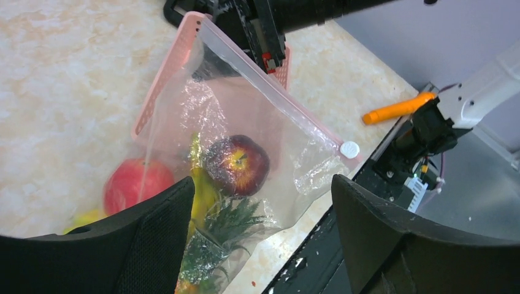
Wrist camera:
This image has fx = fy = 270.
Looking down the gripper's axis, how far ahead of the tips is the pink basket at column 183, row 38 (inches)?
15.0 in
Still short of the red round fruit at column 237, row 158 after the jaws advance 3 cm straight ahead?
yes
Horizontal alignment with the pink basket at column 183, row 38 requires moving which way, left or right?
left
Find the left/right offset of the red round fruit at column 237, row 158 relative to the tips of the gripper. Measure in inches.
0.9 in left
